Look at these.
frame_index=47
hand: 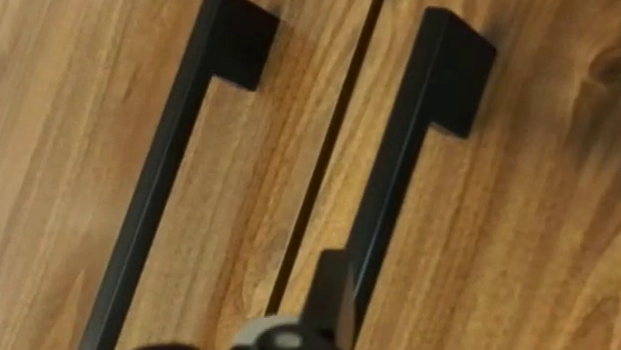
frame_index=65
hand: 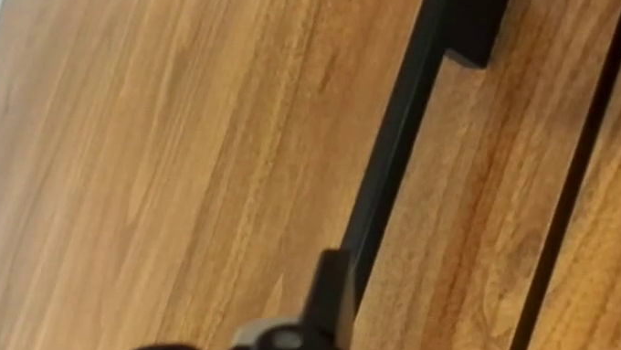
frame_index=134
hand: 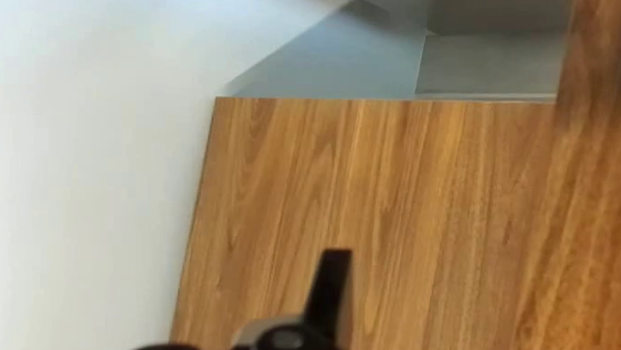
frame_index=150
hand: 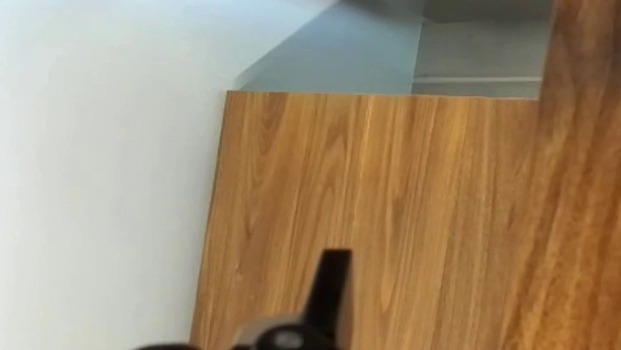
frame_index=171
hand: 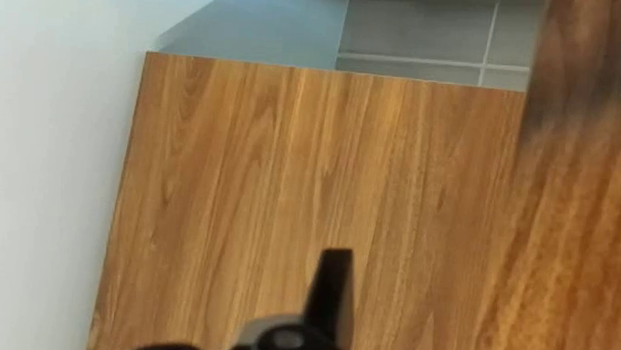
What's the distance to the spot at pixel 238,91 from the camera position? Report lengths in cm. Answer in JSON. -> {"value_cm": 73.2}
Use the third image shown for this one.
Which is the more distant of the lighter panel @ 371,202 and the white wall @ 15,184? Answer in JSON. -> {"value": "white wall"}
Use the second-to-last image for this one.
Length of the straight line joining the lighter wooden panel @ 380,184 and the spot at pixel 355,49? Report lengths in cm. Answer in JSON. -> {"value_cm": 43.5}
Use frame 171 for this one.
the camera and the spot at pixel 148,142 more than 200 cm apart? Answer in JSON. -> {"value": false}
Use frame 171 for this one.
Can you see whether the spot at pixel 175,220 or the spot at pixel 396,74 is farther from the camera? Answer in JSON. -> {"value": "spot at pixel 396,74"}
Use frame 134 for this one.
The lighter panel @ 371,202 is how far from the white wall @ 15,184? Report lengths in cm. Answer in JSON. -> {"value_cm": 38.0}
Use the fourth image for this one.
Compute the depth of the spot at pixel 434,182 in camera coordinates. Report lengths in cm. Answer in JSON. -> {"value_cm": 57.8}
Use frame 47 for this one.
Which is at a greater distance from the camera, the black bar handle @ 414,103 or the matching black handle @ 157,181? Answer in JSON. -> {"value": "matching black handle"}
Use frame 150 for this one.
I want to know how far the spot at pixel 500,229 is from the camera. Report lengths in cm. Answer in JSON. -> {"value_cm": 51.6}
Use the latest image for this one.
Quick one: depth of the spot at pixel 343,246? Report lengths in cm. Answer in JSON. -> {"value_cm": 59.9}
